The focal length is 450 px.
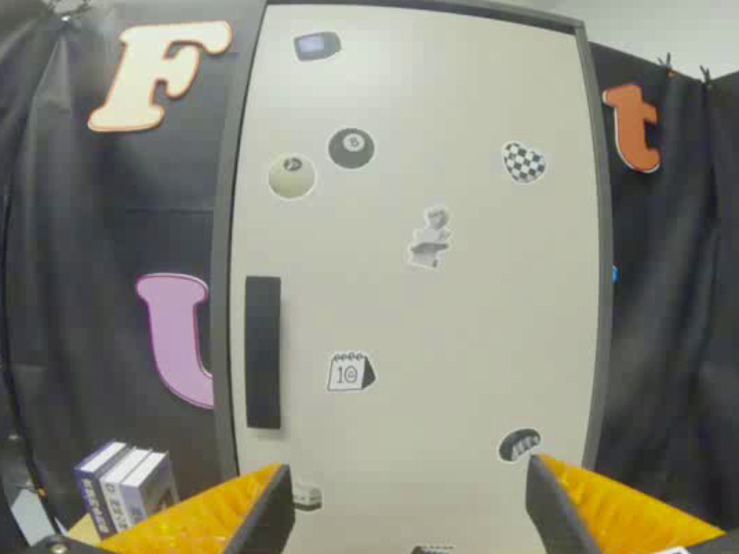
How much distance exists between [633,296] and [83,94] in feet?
4.726

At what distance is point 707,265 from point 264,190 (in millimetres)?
1201

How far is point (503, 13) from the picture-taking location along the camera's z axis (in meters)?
0.427

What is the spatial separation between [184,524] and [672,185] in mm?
1309

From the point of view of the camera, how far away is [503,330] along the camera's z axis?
414 millimetres

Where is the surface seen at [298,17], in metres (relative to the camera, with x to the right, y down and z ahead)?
(-0.084, -0.325, 0.414)

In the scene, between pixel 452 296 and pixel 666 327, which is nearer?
pixel 452 296

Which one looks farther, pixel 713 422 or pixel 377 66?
pixel 713 422

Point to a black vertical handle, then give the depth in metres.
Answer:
(261, 350), 0.391 metres

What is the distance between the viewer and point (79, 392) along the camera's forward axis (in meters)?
0.779

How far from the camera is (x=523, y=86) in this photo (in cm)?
42.5

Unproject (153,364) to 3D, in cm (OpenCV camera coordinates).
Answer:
(-42.8, 19.2, 80.6)

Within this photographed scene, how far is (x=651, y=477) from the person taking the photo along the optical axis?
3.338ft

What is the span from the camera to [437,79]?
419 millimetres

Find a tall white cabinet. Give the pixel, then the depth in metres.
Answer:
[414, 301], 0.410 metres

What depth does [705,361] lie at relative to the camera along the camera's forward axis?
3.300ft

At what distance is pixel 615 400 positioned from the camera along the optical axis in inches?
39.11

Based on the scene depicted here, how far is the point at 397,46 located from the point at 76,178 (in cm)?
75.9
